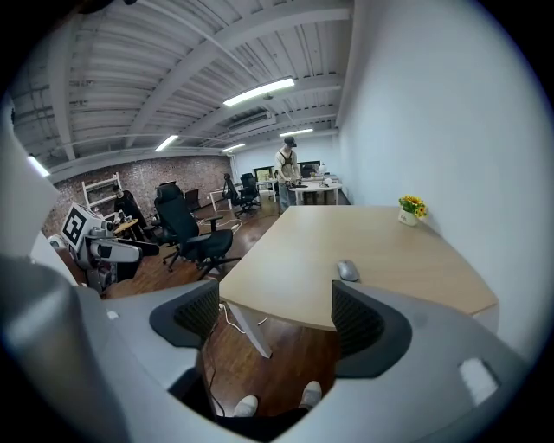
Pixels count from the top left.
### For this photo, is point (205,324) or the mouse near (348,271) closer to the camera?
point (205,324)

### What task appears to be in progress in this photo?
The gripper appears to be approaching the table, possibly to pick up the object lying between its jaws.

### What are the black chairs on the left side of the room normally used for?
Sitting at a desk

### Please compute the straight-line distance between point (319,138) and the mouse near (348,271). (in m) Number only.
6.16

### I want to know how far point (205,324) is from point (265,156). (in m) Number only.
6.67

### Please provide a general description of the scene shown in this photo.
The photo shows an office-like room with a wooden floor, a brick wall, a white wall and ceiling lights, viewed past the jaws of a gripper. A light wooden table in front holds a computer mouse and a small pot of yellow flowers. Dark office chairs stand to the left, and a person is standing near a desk in the background.

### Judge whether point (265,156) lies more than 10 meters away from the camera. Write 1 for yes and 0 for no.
0

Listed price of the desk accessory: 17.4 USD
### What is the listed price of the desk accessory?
The listed price of the desk accessory is 17.4 USD.

